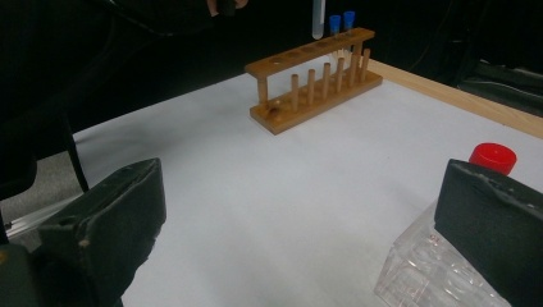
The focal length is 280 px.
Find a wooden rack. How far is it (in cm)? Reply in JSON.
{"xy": [279, 111], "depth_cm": 42.3}
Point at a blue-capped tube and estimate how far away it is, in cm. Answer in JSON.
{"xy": [350, 14], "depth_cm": 42.7}
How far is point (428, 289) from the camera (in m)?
0.18
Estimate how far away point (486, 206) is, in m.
0.07
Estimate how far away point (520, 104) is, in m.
1.49
